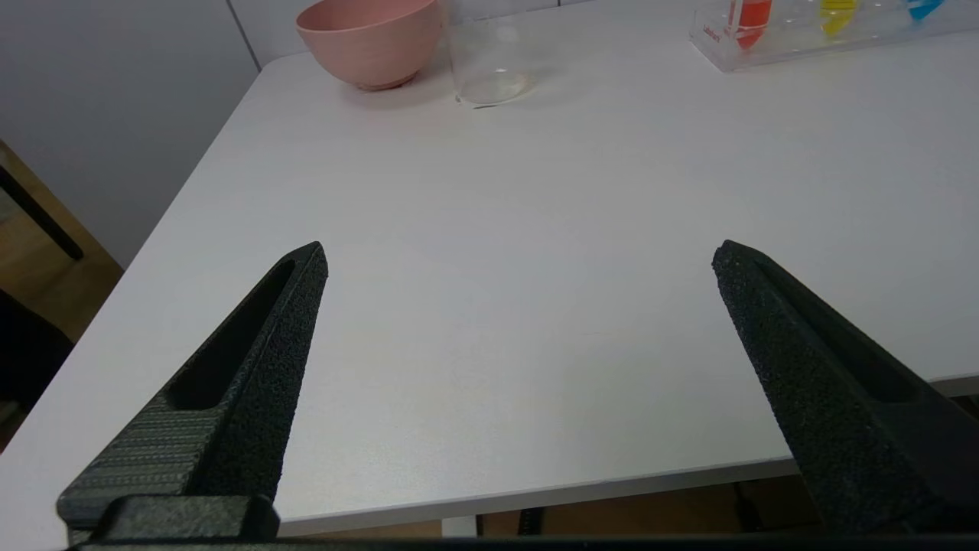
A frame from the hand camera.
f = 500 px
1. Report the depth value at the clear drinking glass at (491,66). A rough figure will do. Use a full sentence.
Measured from the camera, the clear drinking glass at (491,66) is 49 centimetres away.
